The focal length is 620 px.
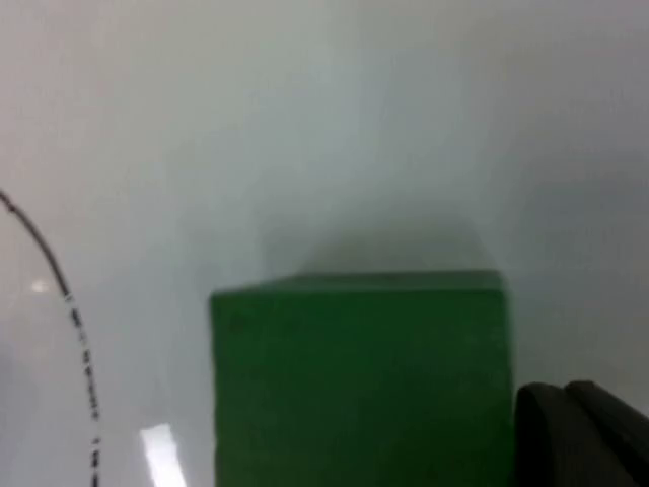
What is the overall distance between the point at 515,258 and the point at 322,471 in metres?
0.071

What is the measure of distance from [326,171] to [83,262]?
7.6cm

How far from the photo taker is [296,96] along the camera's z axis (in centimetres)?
16.0

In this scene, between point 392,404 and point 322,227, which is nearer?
point 392,404

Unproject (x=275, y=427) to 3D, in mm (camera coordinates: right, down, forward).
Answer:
(-8, 29, 106)

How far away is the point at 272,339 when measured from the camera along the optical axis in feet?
0.351

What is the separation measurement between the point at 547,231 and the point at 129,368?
11.7 centimetres

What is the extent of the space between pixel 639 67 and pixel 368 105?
61mm

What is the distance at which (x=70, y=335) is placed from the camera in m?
0.180

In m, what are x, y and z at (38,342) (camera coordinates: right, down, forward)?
(-0.084, 0.024, 0.183)

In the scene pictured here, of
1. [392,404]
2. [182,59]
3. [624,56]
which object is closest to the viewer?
[392,404]

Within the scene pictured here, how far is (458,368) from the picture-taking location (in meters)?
0.099

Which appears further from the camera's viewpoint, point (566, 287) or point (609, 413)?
point (566, 287)

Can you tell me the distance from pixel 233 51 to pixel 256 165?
0.031 metres

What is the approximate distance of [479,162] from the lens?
14.8cm

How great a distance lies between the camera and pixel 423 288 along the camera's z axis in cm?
10.1

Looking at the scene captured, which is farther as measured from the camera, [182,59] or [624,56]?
[182,59]

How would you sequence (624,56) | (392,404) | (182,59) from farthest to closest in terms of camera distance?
(182,59) → (624,56) → (392,404)

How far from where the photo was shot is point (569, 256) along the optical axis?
0.142 metres

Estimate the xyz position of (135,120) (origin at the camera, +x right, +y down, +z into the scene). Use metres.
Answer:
(-0.052, -0.039, 0.173)

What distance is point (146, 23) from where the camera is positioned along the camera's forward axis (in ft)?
0.563

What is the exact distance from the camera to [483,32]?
0.482 ft

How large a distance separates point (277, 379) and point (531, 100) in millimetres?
89
